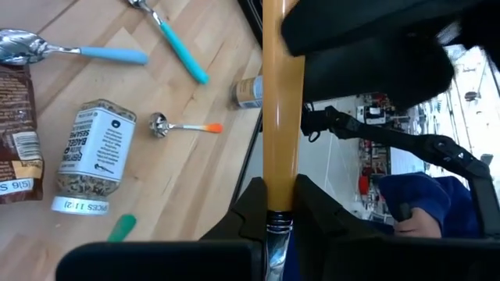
Compare the depth of the packet and the long wooden handle. Which is farther? Tell me briefly.
Looks like the packet.
From the camera, how far is the jar? Answer in a sentence.
Its depth is about 23.0 cm.
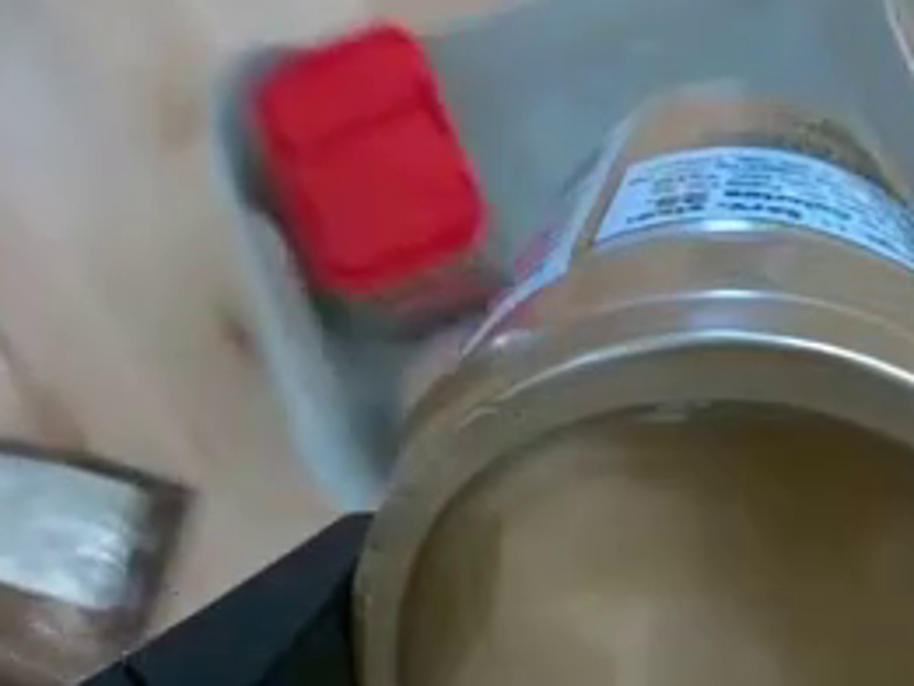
From the camera, how far is the red lid? Answer in a sentence.
Its depth is about 29.3 cm.
